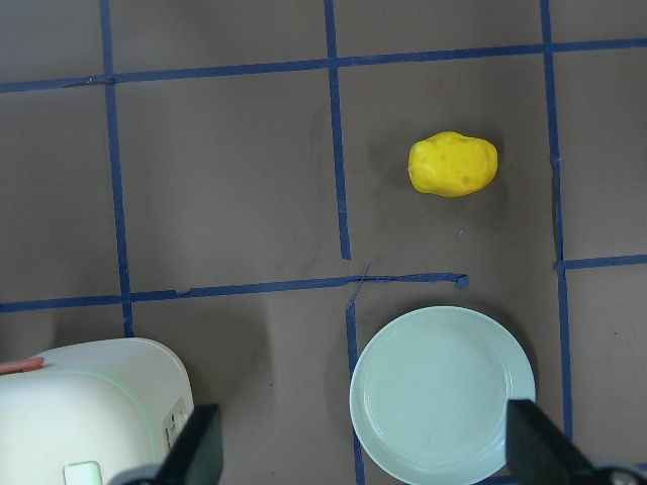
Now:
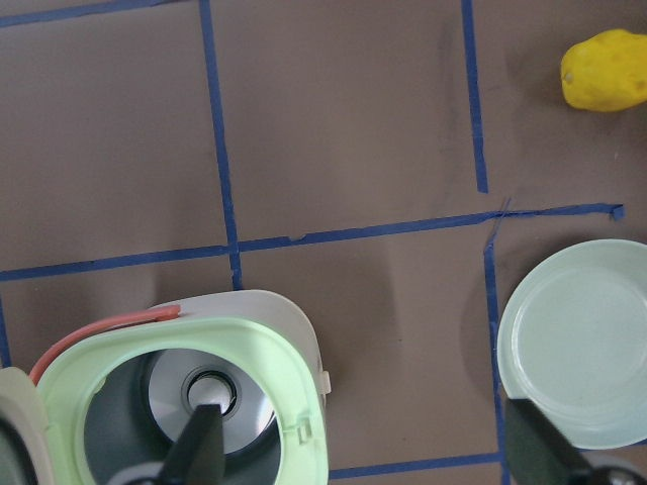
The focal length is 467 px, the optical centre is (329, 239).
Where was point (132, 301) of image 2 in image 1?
[34, 342]
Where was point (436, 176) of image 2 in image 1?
[306, 243]
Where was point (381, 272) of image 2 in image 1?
[256, 325]
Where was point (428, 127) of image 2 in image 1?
[300, 201]
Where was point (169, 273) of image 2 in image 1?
[67, 318]
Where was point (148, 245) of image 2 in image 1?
[50, 292]
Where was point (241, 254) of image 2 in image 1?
[132, 303]
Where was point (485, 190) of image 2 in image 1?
[348, 257]
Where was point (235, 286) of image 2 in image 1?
[125, 332]
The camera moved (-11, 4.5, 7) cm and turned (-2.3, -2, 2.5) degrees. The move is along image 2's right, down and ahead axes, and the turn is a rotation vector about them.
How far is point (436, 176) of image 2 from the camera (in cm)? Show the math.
Same point in image 1: (306, 243)
Lens distortion: small
With the camera's turn undone = (306, 243) rotated by (2.3, 2, -2.5) degrees = (322, 225)
Disparity in x = 322 - 436 = -114 px
Pixels from centre = 322 - 329 = -7 px
Depth = (focal length * move right - pixels from centre * move ahead) / disparity = (467 * (-11) - (-7) * 7) / (-114) = (-5137 - (-49)) / (-114) = -5088 / (-114) = 44.6 cm
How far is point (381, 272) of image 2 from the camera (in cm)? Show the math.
Same point in image 1: (256, 325)
Lens distortion: small
With the camera's turn undone = (256, 325) rotated by (2.3, 2, -2.5) degrees = (276, 308)
Disparity in x = 276 - 381 = -105 px
Pixels from centre = 276 - 329 = -53 px
Depth = (focal length * move right - pixels from centre * move ahead) / disparity = (467 * (-11) - (-53) * 7) / (-105) = (-5137 - (-371)) / (-105) = -4766 / (-105) = 45.4 cm
